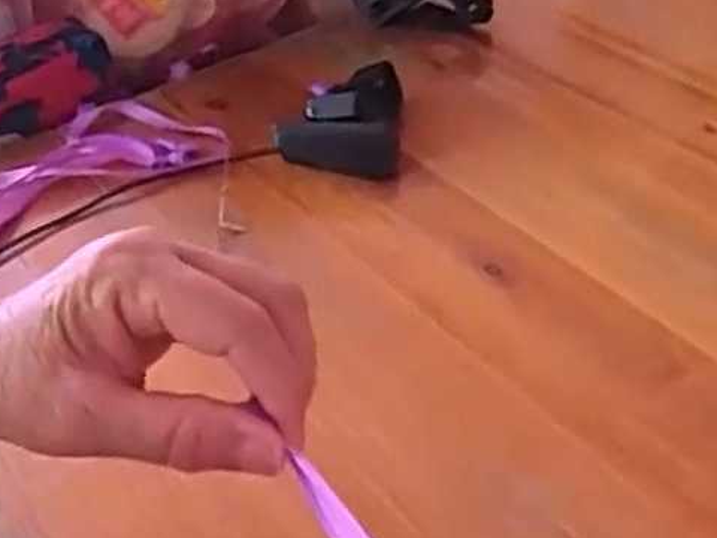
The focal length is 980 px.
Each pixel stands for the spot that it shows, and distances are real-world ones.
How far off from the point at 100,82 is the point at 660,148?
36.0 cm

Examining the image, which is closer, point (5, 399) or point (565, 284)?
point (5, 399)

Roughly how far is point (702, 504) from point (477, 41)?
1.327 feet

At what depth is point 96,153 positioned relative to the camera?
1.971 ft

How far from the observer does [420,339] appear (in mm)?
468

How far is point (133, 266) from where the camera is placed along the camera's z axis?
282 millimetres

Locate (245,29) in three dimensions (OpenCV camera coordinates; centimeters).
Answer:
(-8.5, -17.9, 73.5)

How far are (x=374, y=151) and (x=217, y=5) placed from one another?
0.685 feet

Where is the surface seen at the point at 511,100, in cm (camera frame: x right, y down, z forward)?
(10.2, -11.2, 66.2)

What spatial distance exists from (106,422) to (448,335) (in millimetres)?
221

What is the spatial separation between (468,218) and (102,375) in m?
0.292

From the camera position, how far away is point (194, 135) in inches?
24.52

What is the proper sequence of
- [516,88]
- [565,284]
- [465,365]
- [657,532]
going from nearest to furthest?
[657,532], [465,365], [565,284], [516,88]

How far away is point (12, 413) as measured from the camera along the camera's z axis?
0.926 ft

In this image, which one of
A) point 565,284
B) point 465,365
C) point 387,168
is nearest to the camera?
point 465,365

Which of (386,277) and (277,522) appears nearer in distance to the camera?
(277,522)

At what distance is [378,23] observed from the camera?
708 millimetres

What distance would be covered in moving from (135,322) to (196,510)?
0.490ft

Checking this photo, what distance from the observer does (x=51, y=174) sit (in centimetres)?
58.5

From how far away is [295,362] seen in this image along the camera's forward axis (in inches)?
11.38

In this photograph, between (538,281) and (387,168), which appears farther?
(387,168)

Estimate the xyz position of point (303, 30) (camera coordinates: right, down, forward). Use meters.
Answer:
(-0.041, -0.178, 0.736)

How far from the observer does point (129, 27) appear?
70.1cm
